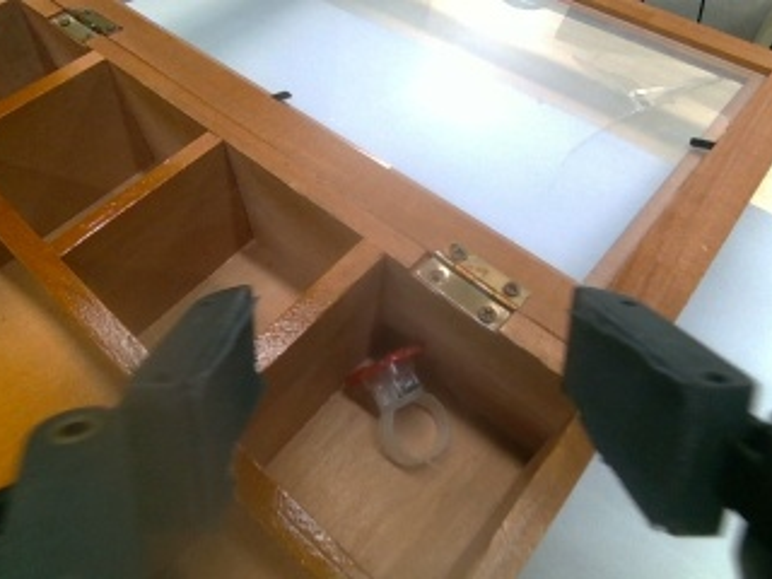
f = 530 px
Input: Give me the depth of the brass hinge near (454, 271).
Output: 12.9 centimetres
